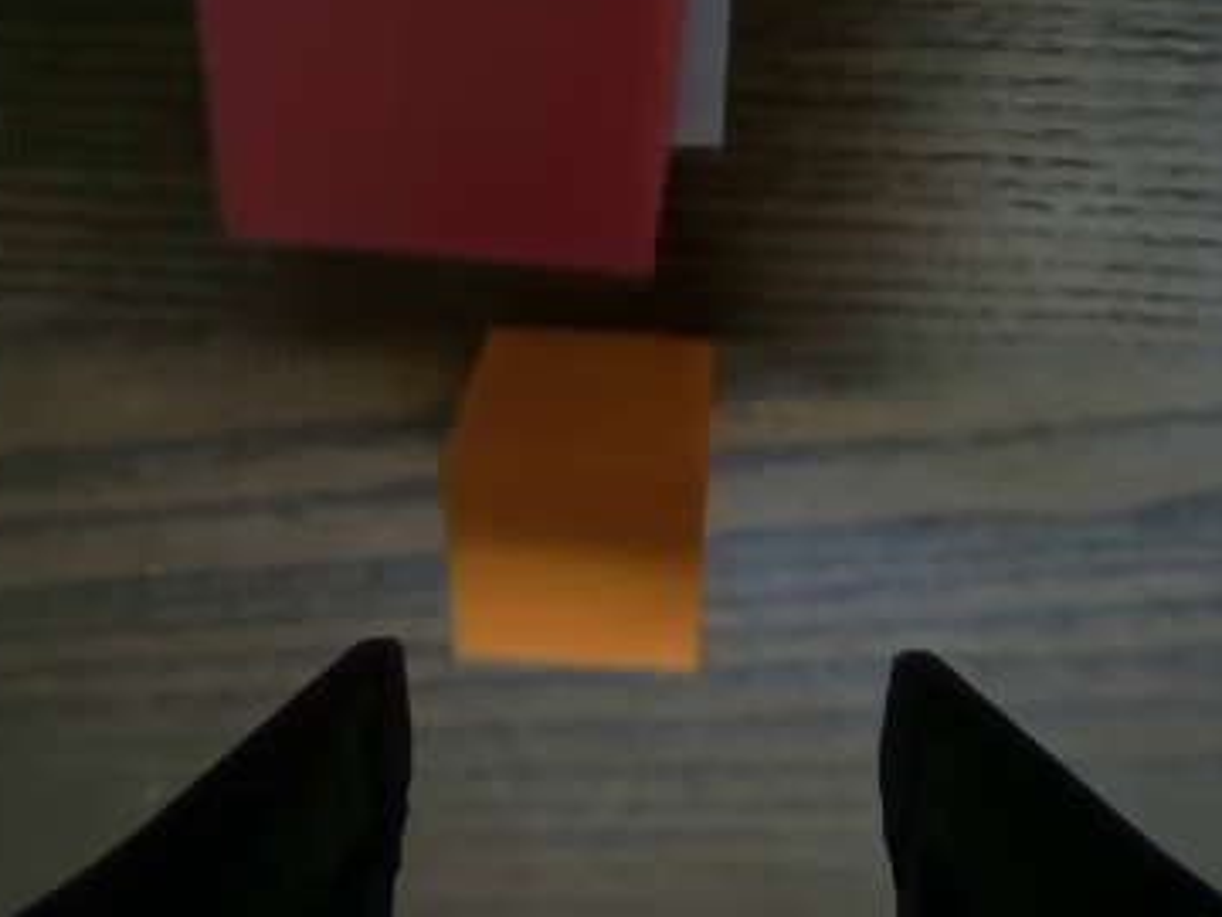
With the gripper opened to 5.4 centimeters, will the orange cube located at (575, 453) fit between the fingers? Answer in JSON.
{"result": true}
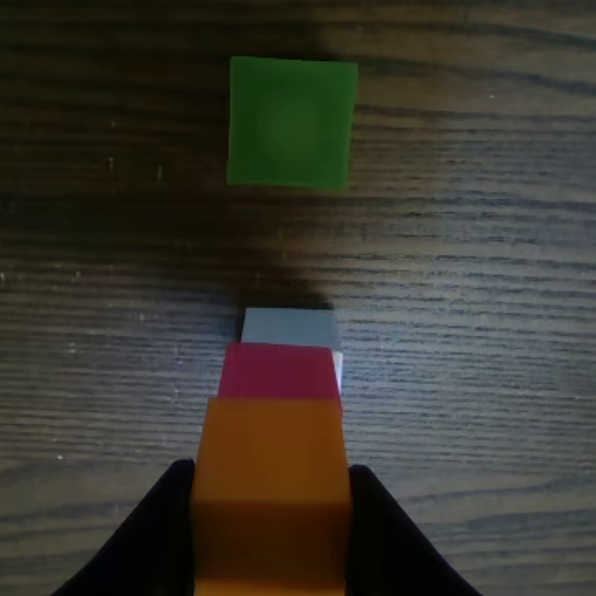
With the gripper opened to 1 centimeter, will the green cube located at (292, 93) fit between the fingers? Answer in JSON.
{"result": false}
